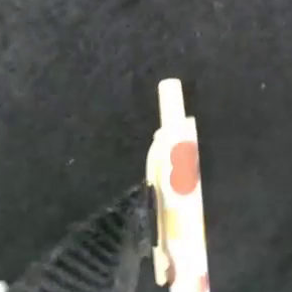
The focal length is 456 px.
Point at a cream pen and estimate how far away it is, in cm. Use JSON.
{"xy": [183, 234], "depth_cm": 11.8}
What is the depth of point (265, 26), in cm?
11.9
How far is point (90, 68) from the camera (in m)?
0.120
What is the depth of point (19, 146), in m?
0.126
